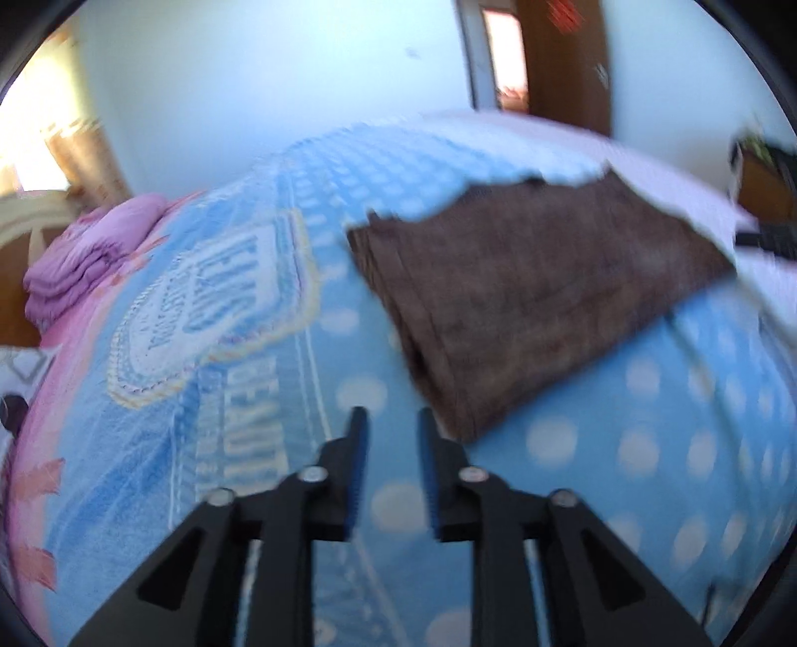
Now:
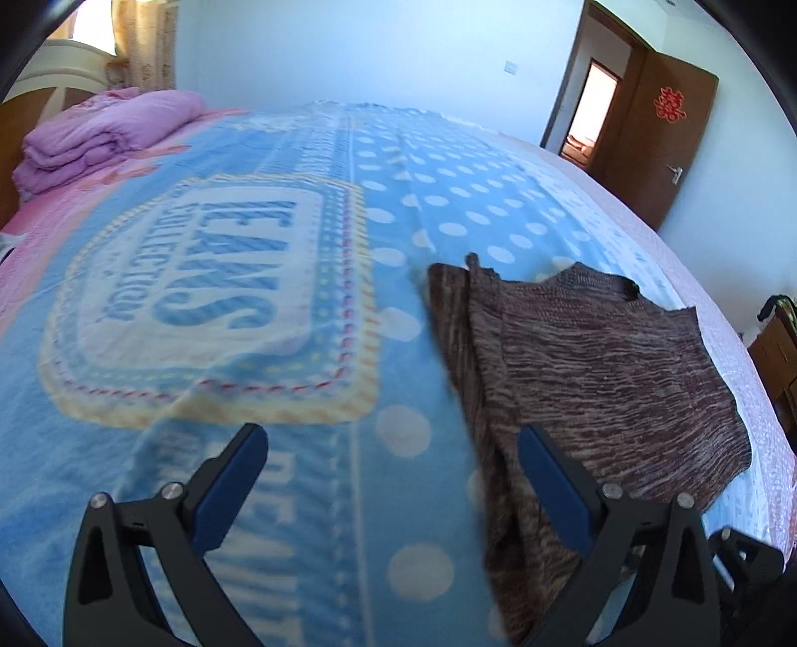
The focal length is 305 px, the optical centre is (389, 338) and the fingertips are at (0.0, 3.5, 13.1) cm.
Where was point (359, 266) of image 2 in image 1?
[303, 254]
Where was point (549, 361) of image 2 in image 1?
[445, 249]
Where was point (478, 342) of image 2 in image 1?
[378, 259]
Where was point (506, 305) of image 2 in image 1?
[403, 231]
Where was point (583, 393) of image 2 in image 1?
[482, 258]
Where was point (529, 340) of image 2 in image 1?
[424, 244]
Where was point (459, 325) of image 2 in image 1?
[368, 256]
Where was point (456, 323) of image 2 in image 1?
[366, 256]
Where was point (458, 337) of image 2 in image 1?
[368, 262]
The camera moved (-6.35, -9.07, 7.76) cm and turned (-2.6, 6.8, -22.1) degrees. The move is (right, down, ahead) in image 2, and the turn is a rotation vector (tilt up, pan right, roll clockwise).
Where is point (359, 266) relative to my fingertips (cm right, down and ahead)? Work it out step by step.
In image 1: (303, 254)
Lens distortion: too large to triangulate
Depth: about 23.3 cm
Right of the camera = (x - centre x) * depth / focal length = (359 - 389) * 23.3 / 305 = -2.3 cm
Down from the camera = (y - centre y) * depth / focal length = (266 - 338) * 23.3 / 305 = -5.5 cm
Offset = (right, down, depth) - fingertips = (-2.3, -5.5, 23.3) - (0.0, 3.5, 13.1) = (-2.3, -9.0, 10.2) cm
Would closing now pinch that exact spot? no
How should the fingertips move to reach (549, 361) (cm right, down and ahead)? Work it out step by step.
In image 1: (445, 249)
Lens distortion: too large to triangulate
Depth: about 19.3 cm
Right of the camera: about 11.3 cm
Down from the camera: about 1.6 cm
Offset = (right, down, depth) - fingertips = (11.3, 1.6, 19.3) - (0.0, 3.5, 13.1) = (11.3, -1.9, 6.2) cm
Would closing now pinch that exact spot? no
